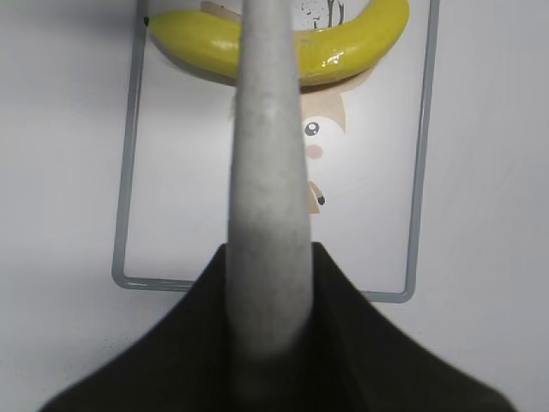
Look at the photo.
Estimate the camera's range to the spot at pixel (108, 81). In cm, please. 30.2
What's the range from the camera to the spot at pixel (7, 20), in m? 0.295
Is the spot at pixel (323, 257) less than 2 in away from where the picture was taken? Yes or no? No
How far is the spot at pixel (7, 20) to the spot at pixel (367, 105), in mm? 263
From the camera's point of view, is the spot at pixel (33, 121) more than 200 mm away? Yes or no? Yes
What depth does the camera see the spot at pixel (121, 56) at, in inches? 11.9
